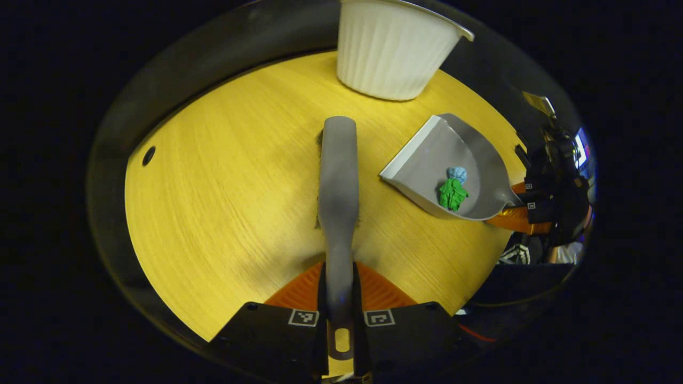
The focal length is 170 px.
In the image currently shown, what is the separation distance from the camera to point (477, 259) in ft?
0.59

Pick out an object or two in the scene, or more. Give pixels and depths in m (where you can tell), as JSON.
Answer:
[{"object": "lit screen", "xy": [580, 150]}, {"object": "broom", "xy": [338, 176], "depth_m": 0.131}]

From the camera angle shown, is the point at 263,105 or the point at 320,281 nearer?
the point at 320,281

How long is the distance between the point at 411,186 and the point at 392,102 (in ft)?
0.60

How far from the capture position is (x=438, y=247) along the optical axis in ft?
0.59

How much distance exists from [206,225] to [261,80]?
31.9cm

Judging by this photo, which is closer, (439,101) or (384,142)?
(384,142)

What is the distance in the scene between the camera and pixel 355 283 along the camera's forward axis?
4.19 inches

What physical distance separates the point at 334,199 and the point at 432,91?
0.37 meters

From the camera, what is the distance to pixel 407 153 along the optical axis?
21.2 centimetres

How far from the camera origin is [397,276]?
164 millimetres

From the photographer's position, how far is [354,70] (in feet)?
0.66

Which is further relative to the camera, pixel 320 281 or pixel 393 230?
pixel 393 230

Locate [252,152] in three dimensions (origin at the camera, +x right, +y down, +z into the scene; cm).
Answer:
(-11.2, -6.2, 18.9)

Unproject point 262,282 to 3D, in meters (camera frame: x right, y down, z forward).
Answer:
(-0.082, 0.103, 0.143)

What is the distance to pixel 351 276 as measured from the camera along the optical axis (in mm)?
109

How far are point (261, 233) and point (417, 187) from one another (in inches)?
7.68

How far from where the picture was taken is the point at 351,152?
141 mm
